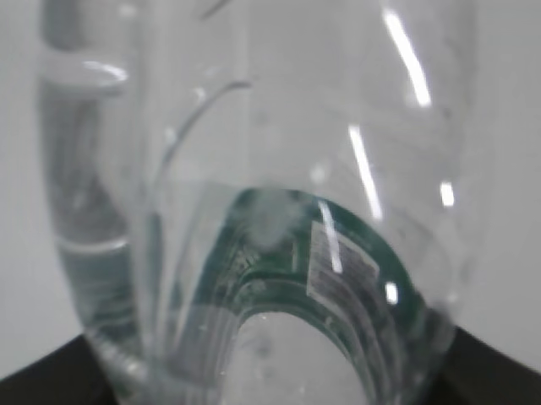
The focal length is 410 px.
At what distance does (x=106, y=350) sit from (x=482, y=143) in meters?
0.310

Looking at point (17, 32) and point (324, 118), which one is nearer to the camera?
point (17, 32)

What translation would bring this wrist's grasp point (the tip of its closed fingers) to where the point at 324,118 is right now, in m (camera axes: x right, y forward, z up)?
(0.041, 0.197, 0.078)

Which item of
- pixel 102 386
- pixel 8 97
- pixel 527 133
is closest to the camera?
pixel 102 386

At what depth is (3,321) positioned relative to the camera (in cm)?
26.2

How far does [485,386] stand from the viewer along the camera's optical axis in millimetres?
62

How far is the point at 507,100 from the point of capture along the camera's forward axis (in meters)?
0.303

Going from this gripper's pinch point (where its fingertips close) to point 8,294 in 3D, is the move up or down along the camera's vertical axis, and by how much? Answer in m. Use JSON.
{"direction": "down", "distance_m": 0.043}

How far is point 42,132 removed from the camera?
0.939 feet

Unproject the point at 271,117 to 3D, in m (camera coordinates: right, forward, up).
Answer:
(0.000, 0.313, 0.053)

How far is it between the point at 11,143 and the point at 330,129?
214 mm

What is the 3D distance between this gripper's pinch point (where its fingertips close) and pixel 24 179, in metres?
0.223

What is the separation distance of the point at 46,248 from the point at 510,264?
0.328 metres

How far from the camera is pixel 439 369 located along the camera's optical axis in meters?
0.069

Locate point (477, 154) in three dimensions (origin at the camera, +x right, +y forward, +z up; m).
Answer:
(0.153, 0.313, 0.024)

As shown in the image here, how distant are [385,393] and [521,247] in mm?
243

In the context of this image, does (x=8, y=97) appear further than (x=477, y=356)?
Yes

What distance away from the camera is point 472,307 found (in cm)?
28.8

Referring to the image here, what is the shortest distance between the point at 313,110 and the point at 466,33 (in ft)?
0.443

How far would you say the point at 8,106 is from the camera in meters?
0.251

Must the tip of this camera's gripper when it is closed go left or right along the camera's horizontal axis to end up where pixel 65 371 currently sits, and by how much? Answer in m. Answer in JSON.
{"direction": "left", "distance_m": 0.032}

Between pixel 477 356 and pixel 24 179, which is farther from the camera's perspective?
pixel 24 179

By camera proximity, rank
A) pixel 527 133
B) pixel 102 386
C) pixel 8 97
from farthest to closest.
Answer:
pixel 527 133 > pixel 8 97 > pixel 102 386

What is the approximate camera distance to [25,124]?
0.885 ft

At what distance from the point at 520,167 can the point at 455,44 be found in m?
0.110

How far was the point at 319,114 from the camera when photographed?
0.320 metres

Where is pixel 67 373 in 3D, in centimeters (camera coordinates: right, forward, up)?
(-3.3, 6.6, -3.0)
